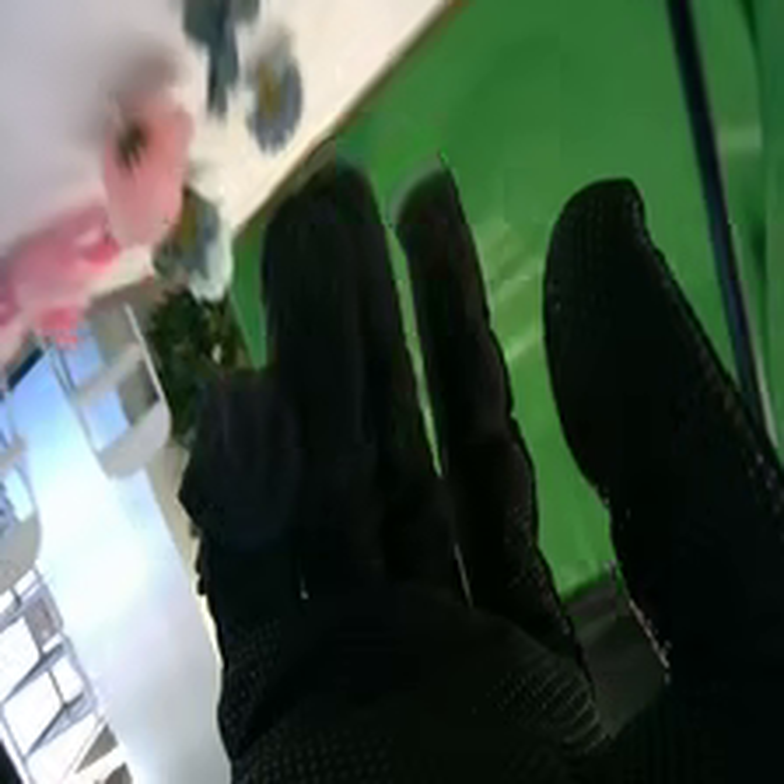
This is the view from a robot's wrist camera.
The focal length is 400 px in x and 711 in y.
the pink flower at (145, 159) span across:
3.5 cm.
